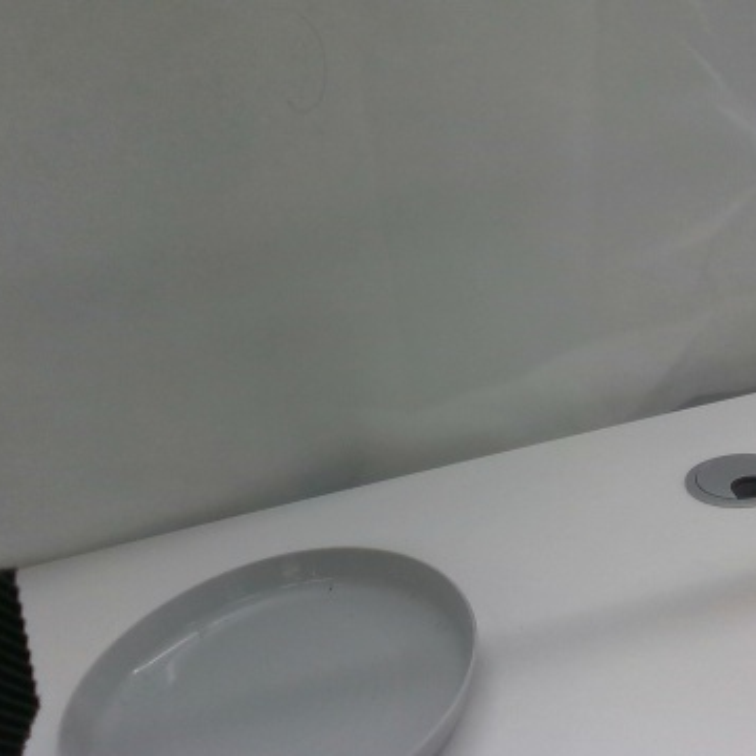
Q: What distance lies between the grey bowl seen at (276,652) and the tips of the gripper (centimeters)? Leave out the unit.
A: 36.3
